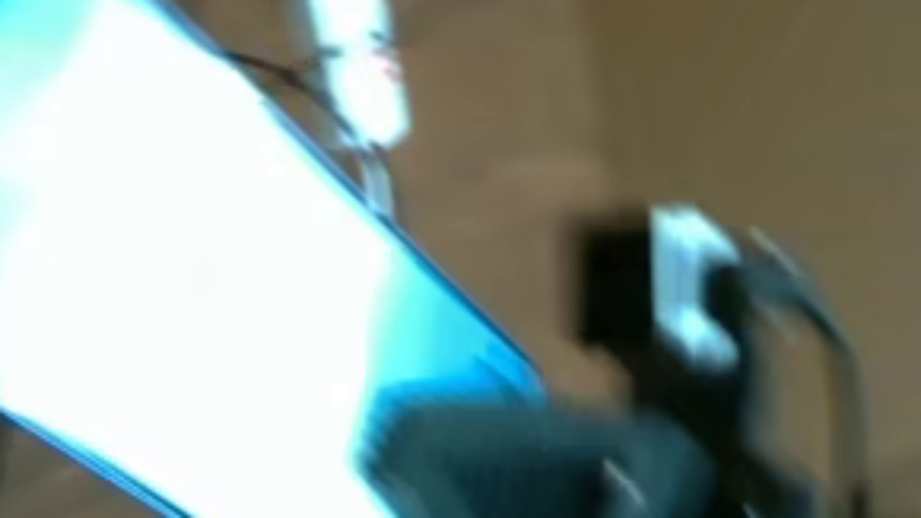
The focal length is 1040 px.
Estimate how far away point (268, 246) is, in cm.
21.3
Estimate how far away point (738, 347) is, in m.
0.281
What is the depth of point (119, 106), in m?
0.195
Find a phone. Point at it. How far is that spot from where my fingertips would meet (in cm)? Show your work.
Where the fingertips would meet: at (459, 504), depth ≈ 9.5 cm
Phone: at (68, 211), depth ≈ 18.7 cm
Forward = object depth - fingertip depth = 18.7 - 9.5 = 9.2 cm
Right of the fingertips ≈ -7.2 cm
Down from the fingertips ≈ -2.1 cm
Total distance = sqrt(forward^2 + right^2 + down^2) = sqrt(9.2^2 + (-7.2)^2 + (-2.1)^2) = 11.9 cm
